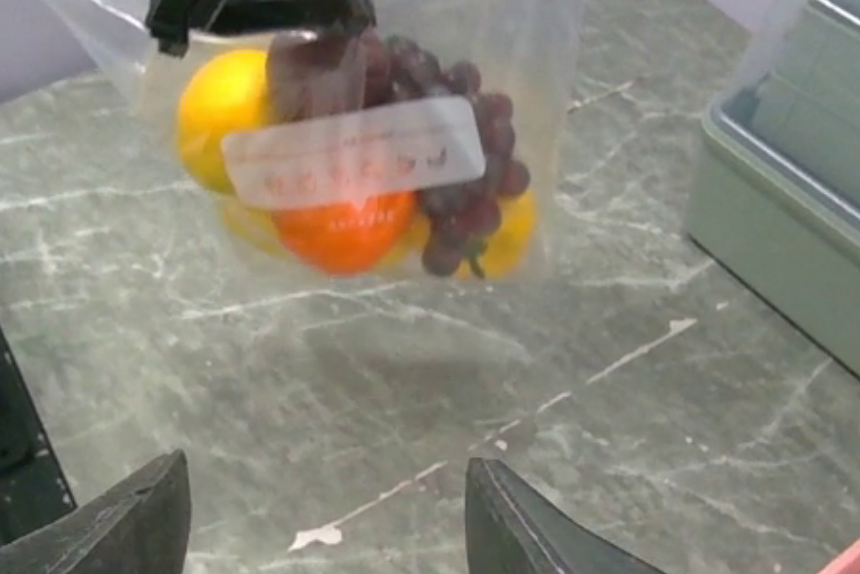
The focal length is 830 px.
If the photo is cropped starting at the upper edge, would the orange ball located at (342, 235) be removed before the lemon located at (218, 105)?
no

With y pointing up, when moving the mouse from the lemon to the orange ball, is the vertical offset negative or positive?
negative

